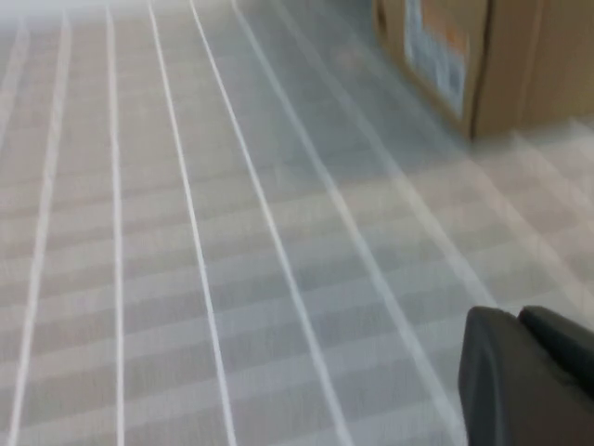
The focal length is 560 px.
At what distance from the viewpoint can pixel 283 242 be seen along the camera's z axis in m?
0.349

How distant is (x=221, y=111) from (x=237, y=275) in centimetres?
20.0

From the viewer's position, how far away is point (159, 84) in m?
0.525

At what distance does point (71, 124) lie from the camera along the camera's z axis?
47.6 centimetres

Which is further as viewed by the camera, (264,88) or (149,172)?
(264,88)

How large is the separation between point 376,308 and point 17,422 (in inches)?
7.21

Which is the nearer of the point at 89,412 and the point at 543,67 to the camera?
the point at 89,412

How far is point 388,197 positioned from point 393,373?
0.142 meters

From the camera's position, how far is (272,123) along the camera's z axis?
0.462m

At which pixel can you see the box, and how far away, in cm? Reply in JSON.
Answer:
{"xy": [500, 55], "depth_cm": 37.0}

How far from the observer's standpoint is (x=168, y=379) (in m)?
0.276

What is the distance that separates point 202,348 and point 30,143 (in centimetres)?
26.8

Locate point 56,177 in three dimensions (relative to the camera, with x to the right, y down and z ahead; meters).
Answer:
(-0.175, -0.043, 0.417)

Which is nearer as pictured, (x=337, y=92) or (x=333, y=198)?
(x=333, y=198)

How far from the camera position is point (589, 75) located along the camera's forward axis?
39.4 cm

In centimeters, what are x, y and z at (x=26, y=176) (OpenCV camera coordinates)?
(-19.8, -4.4, 42.0)

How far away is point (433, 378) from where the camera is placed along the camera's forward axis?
26.9 centimetres

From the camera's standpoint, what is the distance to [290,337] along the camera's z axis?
0.292 m
